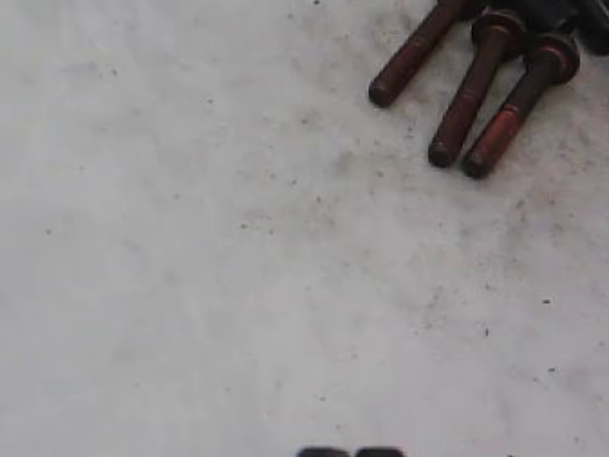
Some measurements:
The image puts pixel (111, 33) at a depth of 10.7 inches.
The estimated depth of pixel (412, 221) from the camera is 10.2 inches.
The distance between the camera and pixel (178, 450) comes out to 7.7 inches.
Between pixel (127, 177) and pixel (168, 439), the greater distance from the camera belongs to pixel (127, 177).
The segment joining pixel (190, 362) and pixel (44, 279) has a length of 1.6 inches.
